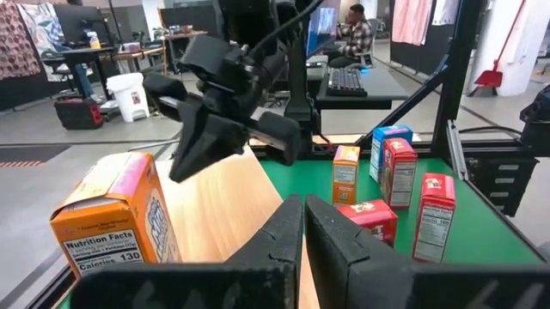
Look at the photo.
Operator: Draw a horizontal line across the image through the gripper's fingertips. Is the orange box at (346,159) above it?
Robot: Yes.
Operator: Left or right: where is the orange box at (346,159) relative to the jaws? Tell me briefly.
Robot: Right, no doubt.
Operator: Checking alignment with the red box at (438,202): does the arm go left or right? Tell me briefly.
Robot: right
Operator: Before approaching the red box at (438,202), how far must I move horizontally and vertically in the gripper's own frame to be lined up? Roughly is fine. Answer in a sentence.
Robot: In the gripper's own frame, pointing the fingers straight at the red box at (438,202) calls for a shift of 208 mm to the right and 131 mm down.
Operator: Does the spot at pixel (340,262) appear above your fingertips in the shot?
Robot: No.
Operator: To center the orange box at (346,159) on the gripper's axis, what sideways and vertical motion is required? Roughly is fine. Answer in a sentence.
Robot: The gripper should go 110 mm to the right and 116 mm down.
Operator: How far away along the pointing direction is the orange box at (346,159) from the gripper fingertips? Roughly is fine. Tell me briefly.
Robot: Estimated 365 mm.
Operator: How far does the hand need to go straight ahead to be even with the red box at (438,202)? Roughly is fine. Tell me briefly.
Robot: 237 mm in the pointing direction.
